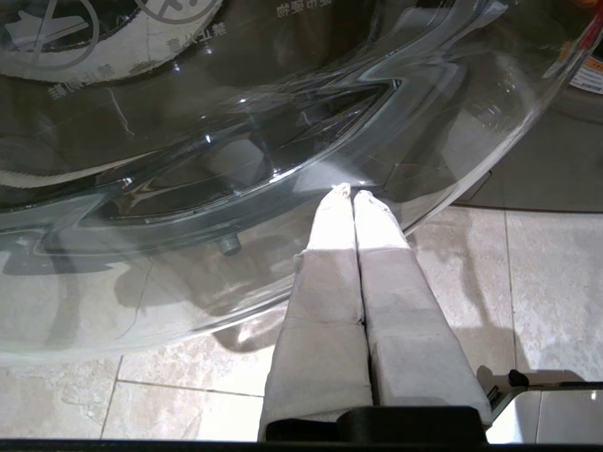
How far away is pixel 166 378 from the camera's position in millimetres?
678

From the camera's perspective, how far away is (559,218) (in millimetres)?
775

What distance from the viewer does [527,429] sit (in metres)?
0.418

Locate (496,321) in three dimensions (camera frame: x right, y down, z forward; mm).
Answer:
(339, 166, 701)

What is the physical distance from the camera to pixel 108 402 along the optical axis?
0.667 m

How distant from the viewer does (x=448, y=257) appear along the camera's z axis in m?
0.748

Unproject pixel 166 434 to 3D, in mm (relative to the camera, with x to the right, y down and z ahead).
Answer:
(-216, 335, 659)

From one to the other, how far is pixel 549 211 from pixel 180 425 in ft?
2.491

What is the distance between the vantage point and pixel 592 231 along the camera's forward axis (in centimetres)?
76.4

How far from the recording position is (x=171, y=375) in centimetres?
68.0

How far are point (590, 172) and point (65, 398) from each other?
915mm

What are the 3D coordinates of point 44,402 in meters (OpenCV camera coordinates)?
(-0.414, 0.286, 0.669)

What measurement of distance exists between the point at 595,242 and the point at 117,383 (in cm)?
89.0

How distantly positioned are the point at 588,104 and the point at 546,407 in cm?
37.4

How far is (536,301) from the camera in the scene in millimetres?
713

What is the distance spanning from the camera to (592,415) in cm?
42.2

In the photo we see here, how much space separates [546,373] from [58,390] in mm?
805

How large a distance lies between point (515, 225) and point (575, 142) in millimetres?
238
